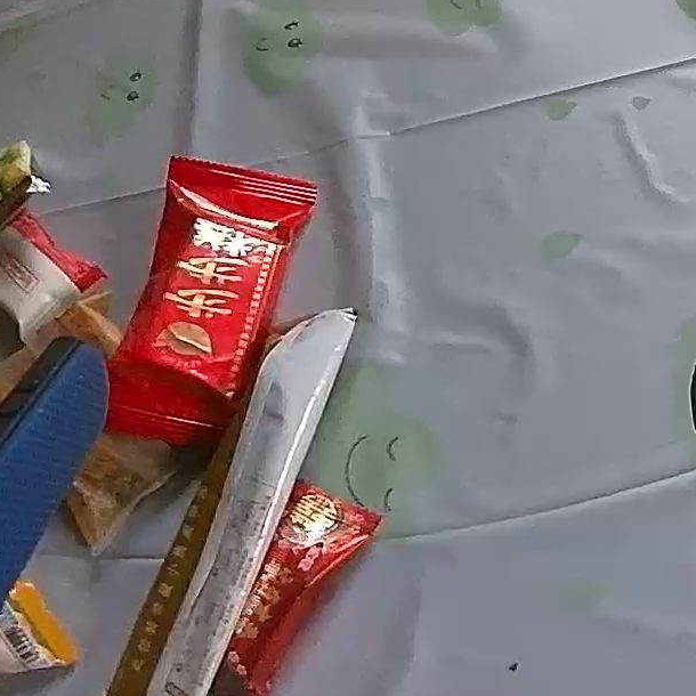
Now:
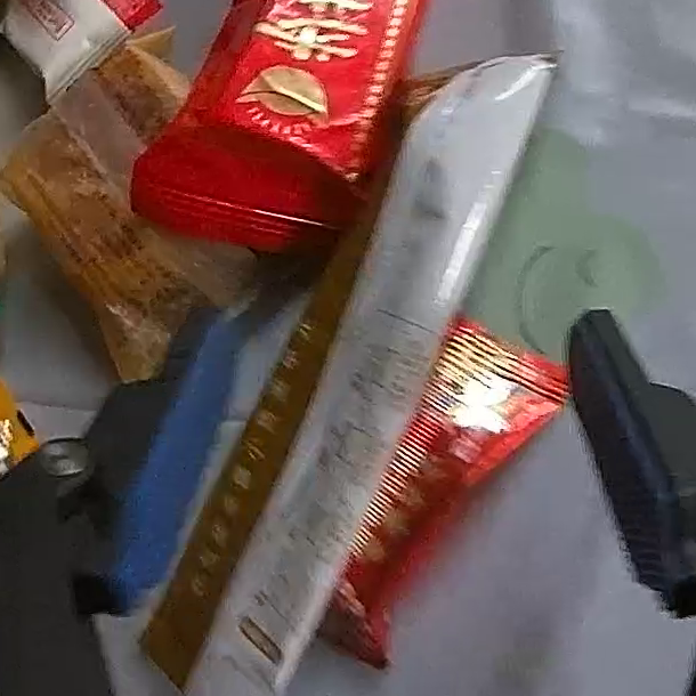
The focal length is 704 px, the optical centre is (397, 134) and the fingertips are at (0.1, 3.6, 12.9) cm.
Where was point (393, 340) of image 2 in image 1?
[254, 495]
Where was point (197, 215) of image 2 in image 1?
[129, 420]
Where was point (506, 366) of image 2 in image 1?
[335, 513]
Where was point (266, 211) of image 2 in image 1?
[174, 417]
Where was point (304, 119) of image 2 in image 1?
[197, 357]
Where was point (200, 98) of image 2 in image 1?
[128, 343]
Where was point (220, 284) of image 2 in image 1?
[149, 466]
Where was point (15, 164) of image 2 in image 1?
out of view
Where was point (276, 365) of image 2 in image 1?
[185, 516]
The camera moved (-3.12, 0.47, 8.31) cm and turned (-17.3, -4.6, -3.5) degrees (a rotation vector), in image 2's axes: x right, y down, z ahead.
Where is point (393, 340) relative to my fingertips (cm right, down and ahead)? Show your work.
In image 1: (254, 495)
Lens distortion: too large to triangulate
Estimated depth ≈ 13.9 cm
Right of the camera = (x - centre x) × depth / focal length = (393 - 397) × 13.9 / 704 = -0.1 cm
Down from the camera = (y - centre y) × depth / focal length = (340 - 134) × 13.9 / 704 = 4.1 cm
From the fingertips = (right, down, depth) - fingertips = (-0.1, 4.1, 13.9) - (0.1, 3.6, 12.9) = (-0.2, 0.5, 1.0) cm
Would closing now pinch that exact spot? maybe
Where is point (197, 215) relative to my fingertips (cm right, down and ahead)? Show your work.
In image 1: (129, 420)
Lens distortion: too large to triangulate
Estimated depth ≈ 15.9 cm
Right of the camera ≈ -4.7 cm
Down from the camera ≈ 1.9 cm
From the fingertips = (right, down, depth) - fingertips = (-4.7, 1.9, 15.9) - (0.1, 3.6, 12.9) = (-4.8, -1.7, 3.0) cm
Would closing now pinch that exact spot? no
